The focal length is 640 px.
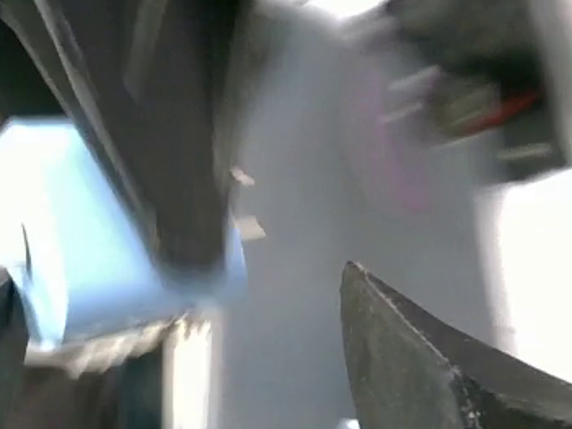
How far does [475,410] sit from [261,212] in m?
0.69

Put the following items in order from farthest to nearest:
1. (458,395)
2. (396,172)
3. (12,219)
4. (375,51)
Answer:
(375,51)
(396,172)
(12,219)
(458,395)

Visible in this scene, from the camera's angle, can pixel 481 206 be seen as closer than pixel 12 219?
No

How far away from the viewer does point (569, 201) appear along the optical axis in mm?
465

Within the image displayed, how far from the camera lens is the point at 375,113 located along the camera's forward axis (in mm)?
637

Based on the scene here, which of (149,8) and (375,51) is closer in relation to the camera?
(149,8)

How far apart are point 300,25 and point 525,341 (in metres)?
0.47

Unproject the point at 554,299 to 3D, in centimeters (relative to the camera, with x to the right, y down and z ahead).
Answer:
(18.0, 5.7, 45.8)

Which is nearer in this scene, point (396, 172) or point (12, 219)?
point (12, 219)

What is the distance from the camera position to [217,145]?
0.423ft

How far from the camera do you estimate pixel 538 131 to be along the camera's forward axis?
484mm

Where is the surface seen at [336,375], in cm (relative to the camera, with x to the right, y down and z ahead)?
(4.5, 14.9, 60.5)

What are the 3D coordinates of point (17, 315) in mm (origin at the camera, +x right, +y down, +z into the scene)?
(-56, 21, 129)

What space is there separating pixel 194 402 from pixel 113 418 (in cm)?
34.4

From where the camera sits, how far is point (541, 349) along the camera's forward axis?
0.46 metres

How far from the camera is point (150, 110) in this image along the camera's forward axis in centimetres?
12.0

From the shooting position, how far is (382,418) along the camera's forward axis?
0.11m

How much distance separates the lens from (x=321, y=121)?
27.71 inches

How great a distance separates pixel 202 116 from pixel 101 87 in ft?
0.08

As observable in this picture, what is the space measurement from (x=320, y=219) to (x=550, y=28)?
11.12 inches

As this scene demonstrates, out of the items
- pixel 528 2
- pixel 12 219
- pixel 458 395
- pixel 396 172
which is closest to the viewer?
pixel 458 395

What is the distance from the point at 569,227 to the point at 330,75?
1.081 feet

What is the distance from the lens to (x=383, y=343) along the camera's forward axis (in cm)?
11.2
